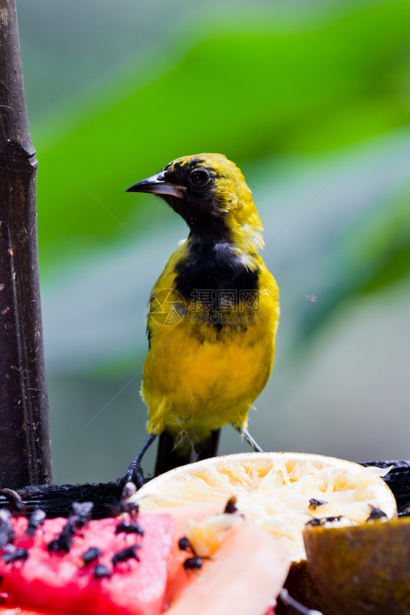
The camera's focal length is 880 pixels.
Input: Is it the halved citrus fruit at <276, 489> or point <253, 229> that's closer to the camera? Answer in a sentence.
Output: That's the halved citrus fruit at <276, 489>.
Input: At what distance from the camera does point <16, 361> appear? I need it in cm. Tell me briefly.
Output: Approximately 27.8 cm.
Input: I need to know which of point <30, 528> and point <291, 460> is farther from the camera. Answer in a sentence.
Output: I'd go with point <291, 460>.
Input: how far away is point <291, 460> from the halved citrus fruit at <276, 489>
I need it in cm. Tell me briefly.
Output: Estimated: 1.4 cm.
